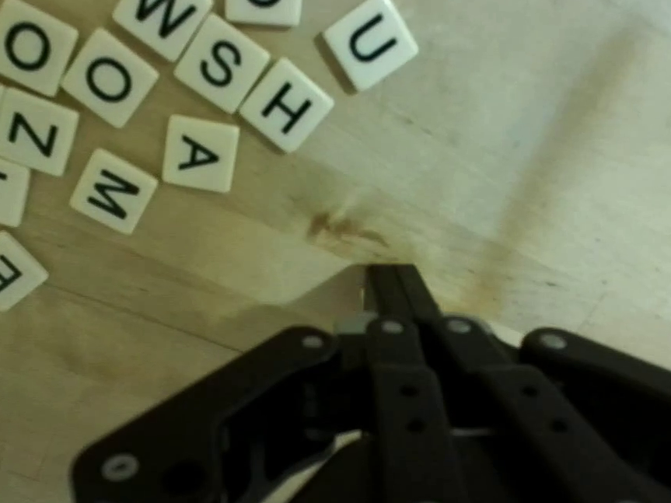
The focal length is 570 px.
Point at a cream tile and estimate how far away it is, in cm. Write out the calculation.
Position in the image: (224, 61)
Edge pixels: (191, 43), (253, 85)
Span in pixels = sqrt((253 - 191)^2 + (85 - 43)^2) = 75 px
Real span: about 1.9 cm
Depth = focal length * real span / span in pixels = 570 * 1.9 / 75 = 14.4 cm
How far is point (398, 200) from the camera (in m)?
0.166
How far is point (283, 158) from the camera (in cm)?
16.0
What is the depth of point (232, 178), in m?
0.162
